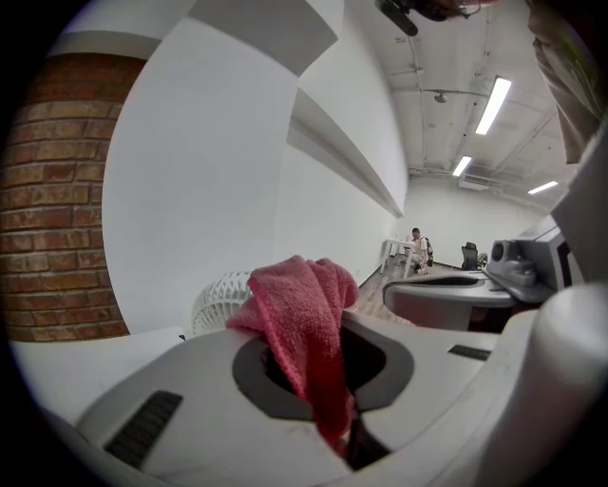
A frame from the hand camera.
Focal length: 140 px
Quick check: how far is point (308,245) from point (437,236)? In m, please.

I get 4.388 m.

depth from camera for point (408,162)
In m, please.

I'd say 3.396 m.

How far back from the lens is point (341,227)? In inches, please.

Approximately 45.7 in.

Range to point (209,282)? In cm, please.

Close to 28.7 cm.

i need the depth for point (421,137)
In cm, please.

I'd estimate 219.5 cm.

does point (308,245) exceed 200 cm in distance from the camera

No

